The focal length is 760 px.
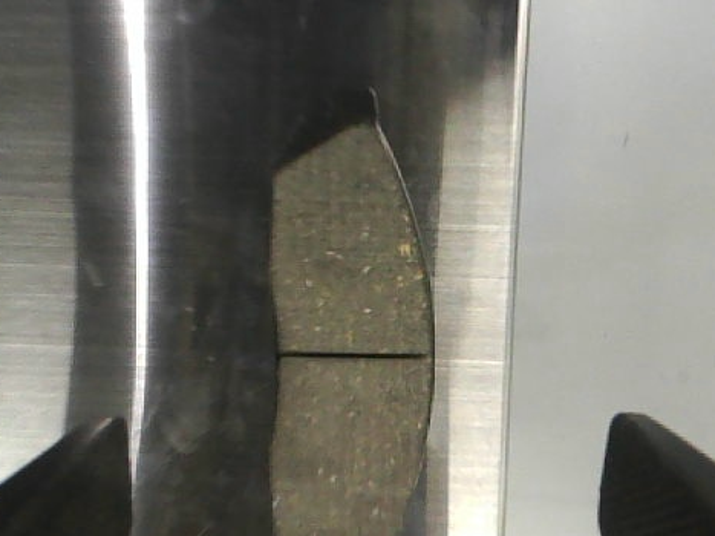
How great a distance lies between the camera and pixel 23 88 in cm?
16.3

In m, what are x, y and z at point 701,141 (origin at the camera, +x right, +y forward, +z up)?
(0.397, 0.877, 0.145)

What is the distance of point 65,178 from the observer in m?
0.165

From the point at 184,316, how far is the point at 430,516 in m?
0.070

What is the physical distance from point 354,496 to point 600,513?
0.190 ft

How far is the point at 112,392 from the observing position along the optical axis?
17.0 centimetres

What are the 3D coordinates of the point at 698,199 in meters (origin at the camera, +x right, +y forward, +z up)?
(0.395, 0.880, 0.079)

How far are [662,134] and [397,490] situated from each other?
82.2 cm

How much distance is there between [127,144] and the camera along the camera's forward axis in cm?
16.3

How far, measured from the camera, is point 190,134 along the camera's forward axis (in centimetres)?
16.2

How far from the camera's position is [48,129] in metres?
0.164

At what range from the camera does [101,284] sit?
16.7cm

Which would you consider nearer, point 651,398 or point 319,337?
point 319,337

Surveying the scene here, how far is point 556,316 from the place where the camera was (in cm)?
89.6

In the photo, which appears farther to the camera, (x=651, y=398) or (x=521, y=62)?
(x=651, y=398)

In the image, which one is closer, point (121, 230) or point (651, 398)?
point (121, 230)

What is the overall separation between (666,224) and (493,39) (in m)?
0.799

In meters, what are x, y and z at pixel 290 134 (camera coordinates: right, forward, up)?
(-0.014, 0.160, 0.028)

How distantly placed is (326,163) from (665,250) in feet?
2.680

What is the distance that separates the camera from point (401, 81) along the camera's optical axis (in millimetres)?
158

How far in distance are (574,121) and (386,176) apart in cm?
78.6
